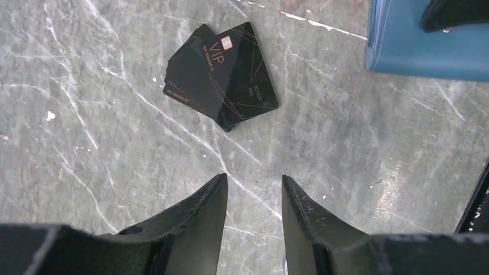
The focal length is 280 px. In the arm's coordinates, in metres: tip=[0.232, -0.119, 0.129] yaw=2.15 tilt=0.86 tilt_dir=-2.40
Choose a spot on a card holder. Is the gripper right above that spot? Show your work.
Card holder: at (468, 53)
Going straight down, the gripper lands at: (282, 162)
Error right in the image ≈ 0.151 m
Error up in the image ≈ 0.092 m
Image right, in the arm's axes = (cos(yaw), sin(yaw)) = (cos(2.15), sin(2.15)) = (-0.547, 0.837)
Image up, in the arm's axes = (-sin(yaw), cos(yaw)) = (-0.837, -0.547)
Move = error right × image right + error up × image up = 0.151 × (-0.547, 0.837) + 0.092 × (-0.837, -0.547) = (-0.160, 0.076) m
New position = tip + move = (0.232, -0.119) + (-0.160, 0.076) = (0.072, -0.043) m
Distance to move = √((-0.160)² + 0.076²) = 0.177 m
Lined up (within 0.02 m)? 0.177 ≥ 0.02, so no
